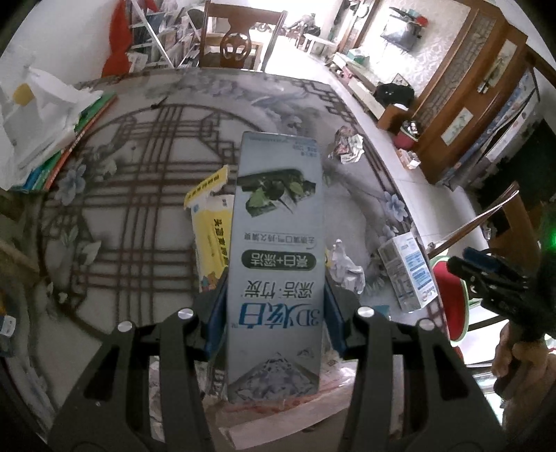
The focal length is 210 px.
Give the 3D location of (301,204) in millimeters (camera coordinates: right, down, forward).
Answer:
(13, -7, 108)

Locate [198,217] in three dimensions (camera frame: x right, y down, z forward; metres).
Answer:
(-0.084, -0.001, 0.221)

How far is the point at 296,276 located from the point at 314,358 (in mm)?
44

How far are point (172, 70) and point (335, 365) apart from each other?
2.357 ft

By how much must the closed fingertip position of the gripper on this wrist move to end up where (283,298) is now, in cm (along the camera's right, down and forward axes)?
(0.3, 0.2, -3.8)

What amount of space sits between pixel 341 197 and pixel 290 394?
29.2 centimetres

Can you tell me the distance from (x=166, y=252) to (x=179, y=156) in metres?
0.154

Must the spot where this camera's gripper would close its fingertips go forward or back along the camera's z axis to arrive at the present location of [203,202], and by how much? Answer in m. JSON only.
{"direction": "forward", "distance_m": 0.091}

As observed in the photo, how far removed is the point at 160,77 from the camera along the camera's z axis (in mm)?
416

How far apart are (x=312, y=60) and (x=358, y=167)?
406.2 centimetres

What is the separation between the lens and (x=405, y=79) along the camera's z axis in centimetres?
198.5

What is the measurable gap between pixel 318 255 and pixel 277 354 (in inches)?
2.06

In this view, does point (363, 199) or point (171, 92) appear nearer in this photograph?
point (363, 199)

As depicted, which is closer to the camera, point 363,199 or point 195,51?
point 363,199

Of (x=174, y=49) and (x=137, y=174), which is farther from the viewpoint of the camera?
(x=174, y=49)

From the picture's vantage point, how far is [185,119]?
0.339 meters

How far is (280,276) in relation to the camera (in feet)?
0.313

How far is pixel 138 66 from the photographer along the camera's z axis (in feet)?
2.048

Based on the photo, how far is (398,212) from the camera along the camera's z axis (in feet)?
1.148

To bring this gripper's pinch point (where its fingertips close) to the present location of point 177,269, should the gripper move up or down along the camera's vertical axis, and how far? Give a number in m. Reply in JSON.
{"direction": "down", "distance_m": 0.022}

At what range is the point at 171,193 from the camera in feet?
0.842

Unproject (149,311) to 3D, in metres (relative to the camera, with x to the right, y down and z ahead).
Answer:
(-0.132, 0.098, 0.179)

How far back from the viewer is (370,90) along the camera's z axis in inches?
87.21

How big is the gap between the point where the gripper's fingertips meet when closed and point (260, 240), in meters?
0.041

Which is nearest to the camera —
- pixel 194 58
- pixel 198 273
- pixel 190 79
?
pixel 198 273

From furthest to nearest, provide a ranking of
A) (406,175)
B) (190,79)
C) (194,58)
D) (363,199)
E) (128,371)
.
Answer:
(406,175)
(194,58)
(190,79)
(363,199)
(128,371)

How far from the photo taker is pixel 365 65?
2617 millimetres
